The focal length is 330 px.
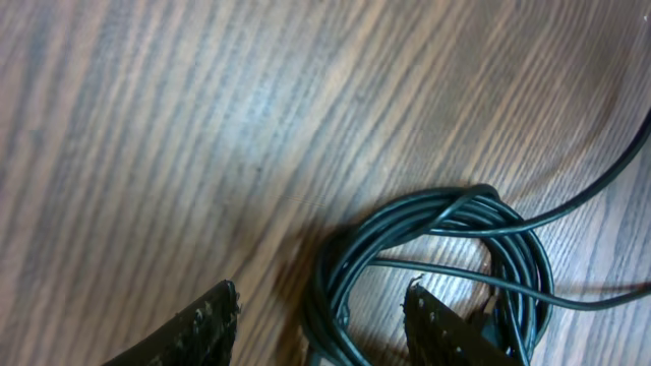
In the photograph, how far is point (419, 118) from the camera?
0.16 m

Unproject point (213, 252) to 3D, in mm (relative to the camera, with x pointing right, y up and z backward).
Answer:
(-52, -32, -152)

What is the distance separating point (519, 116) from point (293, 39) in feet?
0.39

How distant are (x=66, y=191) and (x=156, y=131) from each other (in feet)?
0.15

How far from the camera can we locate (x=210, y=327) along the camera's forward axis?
7.3 cm

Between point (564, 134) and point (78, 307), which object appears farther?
point (564, 134)

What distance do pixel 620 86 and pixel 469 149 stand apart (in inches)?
3.65

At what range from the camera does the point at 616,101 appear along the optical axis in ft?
0.57

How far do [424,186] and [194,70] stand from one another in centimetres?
12.1

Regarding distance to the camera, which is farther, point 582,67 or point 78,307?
point 582,67

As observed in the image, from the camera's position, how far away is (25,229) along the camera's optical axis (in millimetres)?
143

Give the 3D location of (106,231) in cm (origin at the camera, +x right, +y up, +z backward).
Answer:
(-9.9, -2.1, -14.7)

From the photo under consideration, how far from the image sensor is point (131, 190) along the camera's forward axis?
148 millimetres

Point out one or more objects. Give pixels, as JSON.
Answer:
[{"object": "cable coil", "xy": [334, 258]}]

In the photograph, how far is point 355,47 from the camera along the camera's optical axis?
158 millimetres

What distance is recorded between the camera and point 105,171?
0.15m

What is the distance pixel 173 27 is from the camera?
0.486 ft
